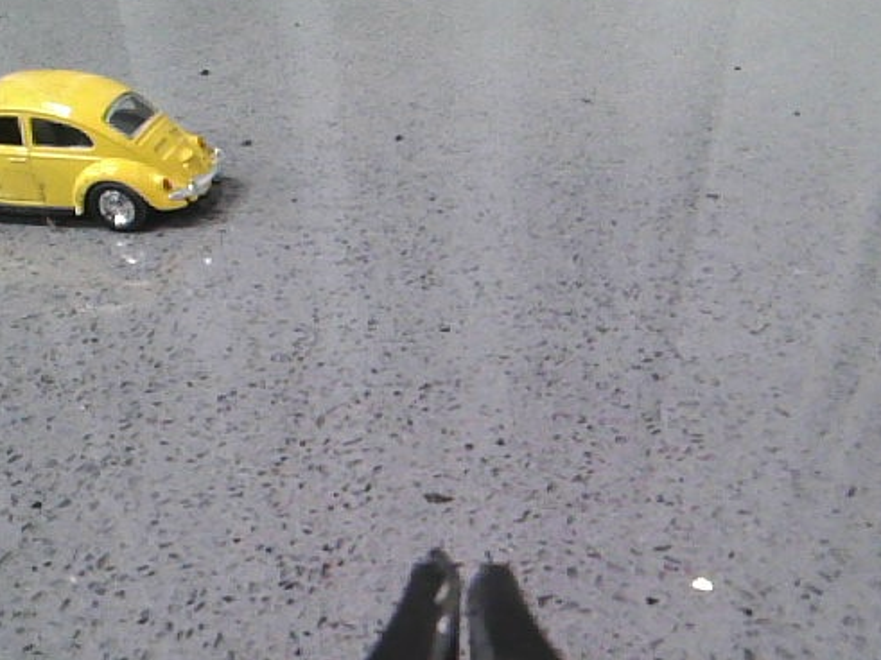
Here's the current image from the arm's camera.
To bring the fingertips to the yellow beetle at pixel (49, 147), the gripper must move 12.9 cm to the left, 4.3 cm up and 19.2 cm forward.
